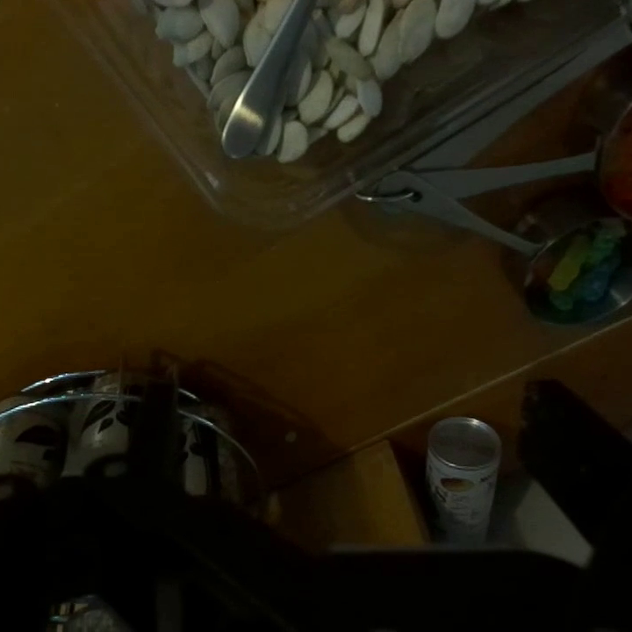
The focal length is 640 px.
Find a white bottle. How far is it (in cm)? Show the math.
Position in the image: (462, 479)
Endpoints: (425, 477), (496, 483)
Apparent size = sqrt((496 - 425)^2 + (483 - 477)^2) = 71 px
True size ≈ 3.9 cm
Distance = focal length * true size / apparent size = 640 * 3.9 / 71 = 35.2 cm
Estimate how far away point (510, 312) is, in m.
0.345
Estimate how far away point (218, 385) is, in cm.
36.6
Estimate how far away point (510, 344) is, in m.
0.358
